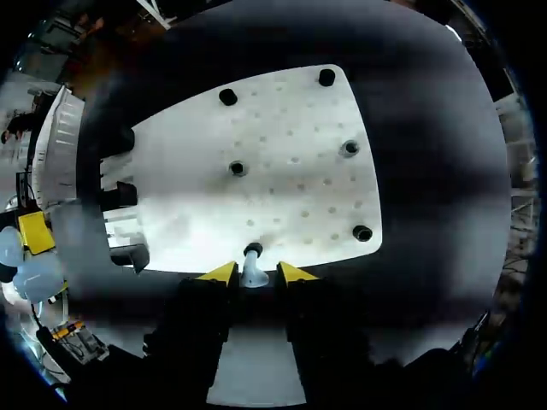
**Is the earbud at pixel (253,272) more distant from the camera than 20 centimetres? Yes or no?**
no

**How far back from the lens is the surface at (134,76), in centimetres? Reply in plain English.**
In camera coordinates, the surface at (134,76) has a depth of 16.3 centimetres.

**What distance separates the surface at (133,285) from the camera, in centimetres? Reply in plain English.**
In camera coordinates, the surface at (133,285) has a depth of 17.2 centimetres.

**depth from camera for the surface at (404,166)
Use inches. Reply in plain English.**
Looking through the camera, the surface at (404,166) is about 4.6 inches away.

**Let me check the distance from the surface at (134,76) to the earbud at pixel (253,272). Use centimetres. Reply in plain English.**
The straight-line distance between the surface at (134,76) and the earbud at pixel (253,272) is 29.0 centimetres.

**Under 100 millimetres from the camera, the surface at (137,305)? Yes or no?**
no

